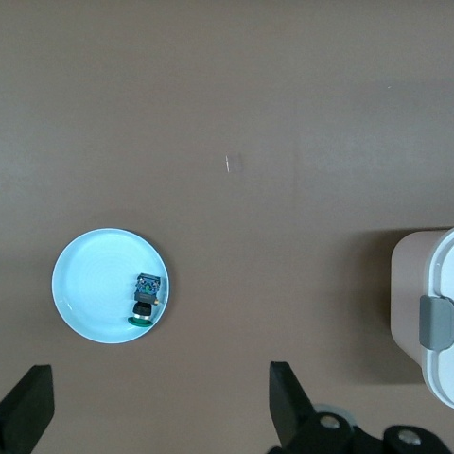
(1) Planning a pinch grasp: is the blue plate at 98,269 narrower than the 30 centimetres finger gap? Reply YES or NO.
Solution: YES
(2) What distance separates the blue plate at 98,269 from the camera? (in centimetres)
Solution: Approx. 58.8 centimetres
